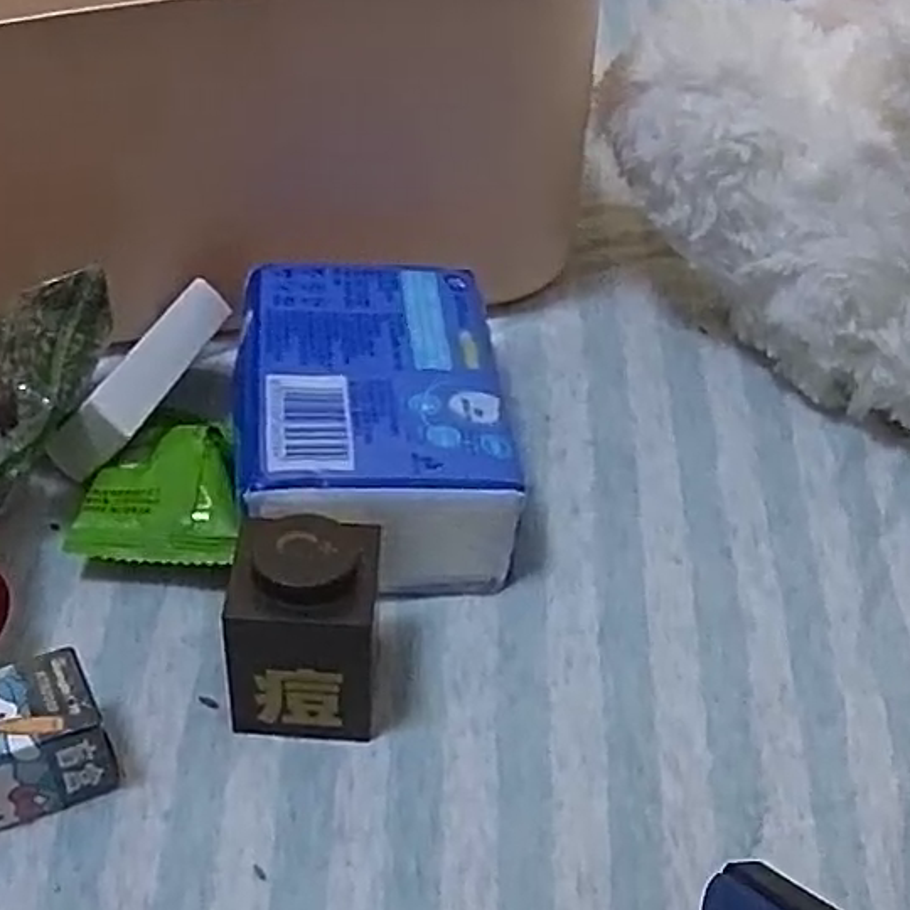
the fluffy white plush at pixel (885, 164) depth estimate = 12.2 in.
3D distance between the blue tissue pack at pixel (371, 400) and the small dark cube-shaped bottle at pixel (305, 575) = 2.6 in.
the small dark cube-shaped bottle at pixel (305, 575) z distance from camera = 10.5 in.
